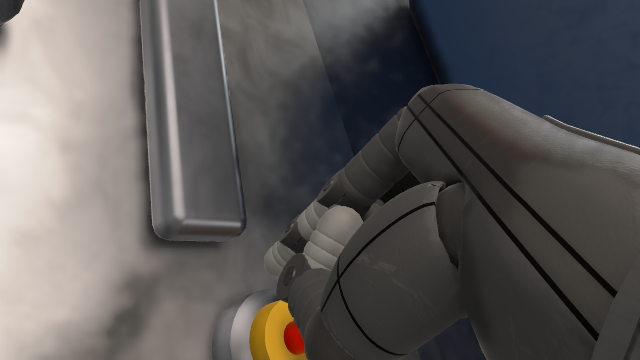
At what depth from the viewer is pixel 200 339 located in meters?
0.265

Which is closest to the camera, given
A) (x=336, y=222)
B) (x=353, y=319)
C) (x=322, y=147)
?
(x=353, y=319)

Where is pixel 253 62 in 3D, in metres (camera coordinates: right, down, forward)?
(-0.061, -0.108, 0.402)

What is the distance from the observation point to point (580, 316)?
0.165 feet

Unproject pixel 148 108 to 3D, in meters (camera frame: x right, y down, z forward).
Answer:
(-0.113, -0.047, 0.286)

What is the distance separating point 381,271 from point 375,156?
51mm

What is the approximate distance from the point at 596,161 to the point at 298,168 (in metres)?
0.334

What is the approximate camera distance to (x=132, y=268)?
252 millimetres

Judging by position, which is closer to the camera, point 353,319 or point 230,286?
point 353,319

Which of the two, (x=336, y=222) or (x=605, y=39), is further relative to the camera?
(x=605, y=39)

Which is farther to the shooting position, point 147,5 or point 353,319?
point 147,5

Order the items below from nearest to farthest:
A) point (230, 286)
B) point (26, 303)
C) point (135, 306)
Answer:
1. point (26, 303)
2. point (135, 306)
3. point (230, 286)

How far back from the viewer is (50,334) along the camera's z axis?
0.212 metres

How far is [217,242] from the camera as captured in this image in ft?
0.984

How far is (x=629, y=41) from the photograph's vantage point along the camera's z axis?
60.5 cm

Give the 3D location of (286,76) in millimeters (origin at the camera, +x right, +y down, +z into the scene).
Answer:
(-33, -102, 430)

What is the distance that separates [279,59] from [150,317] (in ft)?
0.905

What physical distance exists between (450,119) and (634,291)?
54mm

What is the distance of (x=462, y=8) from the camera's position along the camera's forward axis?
76.4 cm

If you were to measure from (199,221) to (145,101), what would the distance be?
3.77 inches

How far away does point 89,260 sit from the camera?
0.237 metres

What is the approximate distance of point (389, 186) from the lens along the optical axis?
12.8cm

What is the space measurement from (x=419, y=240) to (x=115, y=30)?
1.000 feet
